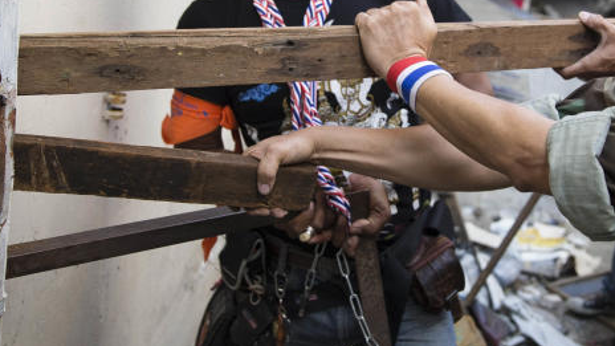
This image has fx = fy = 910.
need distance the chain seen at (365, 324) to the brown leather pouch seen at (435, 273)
About 0.5ft

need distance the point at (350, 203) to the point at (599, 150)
About 1.9ft

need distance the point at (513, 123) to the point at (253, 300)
About 2.7ft

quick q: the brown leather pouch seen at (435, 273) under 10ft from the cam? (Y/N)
Y

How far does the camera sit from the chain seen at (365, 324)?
About 5.5ft

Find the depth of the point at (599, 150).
About 3.7ft

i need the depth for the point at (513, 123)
About 3.9ft

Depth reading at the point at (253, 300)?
About 5.9ft

